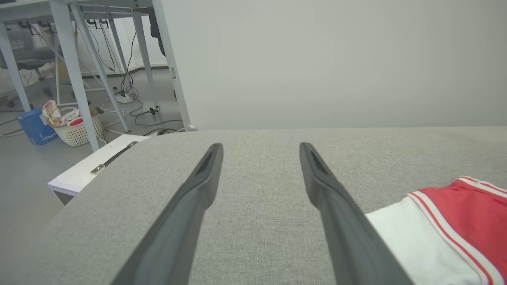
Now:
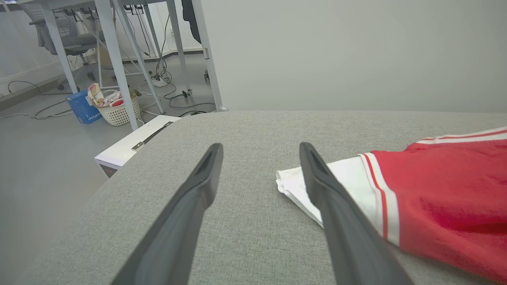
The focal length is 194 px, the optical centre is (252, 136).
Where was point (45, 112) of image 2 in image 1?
out of view
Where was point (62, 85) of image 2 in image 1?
[13, 102]
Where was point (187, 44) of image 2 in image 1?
[154, 60]
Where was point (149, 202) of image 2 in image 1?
[105, 233]
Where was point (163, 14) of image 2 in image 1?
[130, 30]
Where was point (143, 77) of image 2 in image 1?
[105, 93]
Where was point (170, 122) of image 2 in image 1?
[135, 142]
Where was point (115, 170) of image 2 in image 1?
[71, 196]
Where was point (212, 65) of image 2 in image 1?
[179, 84]
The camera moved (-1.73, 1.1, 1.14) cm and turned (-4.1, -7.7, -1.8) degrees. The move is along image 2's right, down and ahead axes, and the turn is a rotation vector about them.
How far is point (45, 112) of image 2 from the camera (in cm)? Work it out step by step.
In image 1: out of view, so can't triangulate
Depth ≈ 165.3 cm
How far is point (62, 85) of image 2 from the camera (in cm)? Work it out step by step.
In image 1: (13, 102)
Lens distortion: too large to triangulate
Depth ≈ 209.0 cm
